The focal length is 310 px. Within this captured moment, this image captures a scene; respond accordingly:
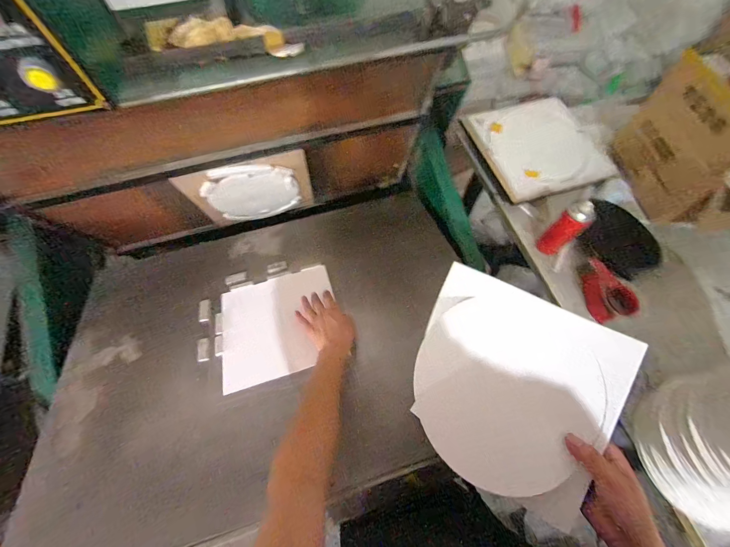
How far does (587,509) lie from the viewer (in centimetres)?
38.5

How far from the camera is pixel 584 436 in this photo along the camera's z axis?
0.392 meters

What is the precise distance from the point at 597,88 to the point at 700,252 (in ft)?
5.654

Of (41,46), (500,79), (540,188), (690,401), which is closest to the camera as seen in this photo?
(41,46)

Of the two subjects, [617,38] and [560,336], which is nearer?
[560,336]

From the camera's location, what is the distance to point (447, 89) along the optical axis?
2.412 ft

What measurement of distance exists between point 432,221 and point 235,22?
61.7 centimetres

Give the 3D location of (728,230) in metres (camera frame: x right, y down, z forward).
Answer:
(0.924, -0.110, 0.781)

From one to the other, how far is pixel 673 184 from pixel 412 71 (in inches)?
30.98

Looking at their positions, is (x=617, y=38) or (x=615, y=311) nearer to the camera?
(x=615, y=311)

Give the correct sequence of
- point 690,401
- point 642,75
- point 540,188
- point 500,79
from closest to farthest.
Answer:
point 690,401 → point 540,188 → point 500,79 → point 642,75

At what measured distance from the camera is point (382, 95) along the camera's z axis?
2.477ft

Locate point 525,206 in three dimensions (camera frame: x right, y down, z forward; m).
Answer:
(0.483, -0.202, 0.924)

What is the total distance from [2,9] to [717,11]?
8.644ft

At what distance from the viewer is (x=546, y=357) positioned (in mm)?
419

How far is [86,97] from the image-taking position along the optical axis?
12.55 inches

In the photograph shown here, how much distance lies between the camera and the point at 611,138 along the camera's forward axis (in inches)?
40.15

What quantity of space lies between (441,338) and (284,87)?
26.37 inches

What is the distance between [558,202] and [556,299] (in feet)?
1.037

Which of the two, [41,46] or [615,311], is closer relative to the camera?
[41,46]

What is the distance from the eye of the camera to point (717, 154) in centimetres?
71.5

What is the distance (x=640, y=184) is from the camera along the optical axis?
94.9 cm

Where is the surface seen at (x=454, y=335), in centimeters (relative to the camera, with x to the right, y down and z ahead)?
(12.3, 8.5, 42.5)
